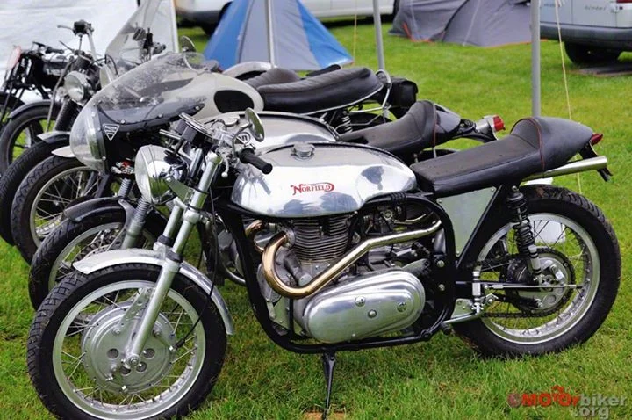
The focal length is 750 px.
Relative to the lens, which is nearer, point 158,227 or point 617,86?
point 158,227

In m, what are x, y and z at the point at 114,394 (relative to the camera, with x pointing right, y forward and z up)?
(-0.77, 2.87, -0.71)

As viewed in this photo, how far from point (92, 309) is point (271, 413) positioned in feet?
2.65

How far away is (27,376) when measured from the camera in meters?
3.30

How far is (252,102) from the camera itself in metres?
3.85

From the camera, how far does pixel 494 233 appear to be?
302cm

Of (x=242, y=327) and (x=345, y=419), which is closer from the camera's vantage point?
(x=345, y=419)

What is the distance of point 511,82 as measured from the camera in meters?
8.79

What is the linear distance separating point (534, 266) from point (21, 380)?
2.25 metres

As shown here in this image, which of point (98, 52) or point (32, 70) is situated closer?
point (32, 70)

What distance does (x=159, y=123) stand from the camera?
3.23 m

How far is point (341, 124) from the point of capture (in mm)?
4406

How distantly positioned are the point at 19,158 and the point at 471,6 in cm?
841

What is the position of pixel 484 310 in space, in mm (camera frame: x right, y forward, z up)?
(683, 3035, -409)

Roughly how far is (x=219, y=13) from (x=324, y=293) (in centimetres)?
1096

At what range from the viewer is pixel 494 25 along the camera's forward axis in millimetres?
11102

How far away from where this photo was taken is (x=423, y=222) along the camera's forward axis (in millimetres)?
3006

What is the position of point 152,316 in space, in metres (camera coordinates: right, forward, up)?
(-0.58, 2.65, -0.38)

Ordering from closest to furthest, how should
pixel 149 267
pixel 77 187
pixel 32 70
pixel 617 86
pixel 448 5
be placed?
pixel 149 267 → pixel 77 187 → pixel 32 70 → pixel 617 86 → pixel 448 5

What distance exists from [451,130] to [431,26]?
8747 mm

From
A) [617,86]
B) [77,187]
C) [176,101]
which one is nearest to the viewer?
[176,101]

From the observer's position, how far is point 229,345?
3.48 metres

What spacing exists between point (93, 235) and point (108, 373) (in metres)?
0.89
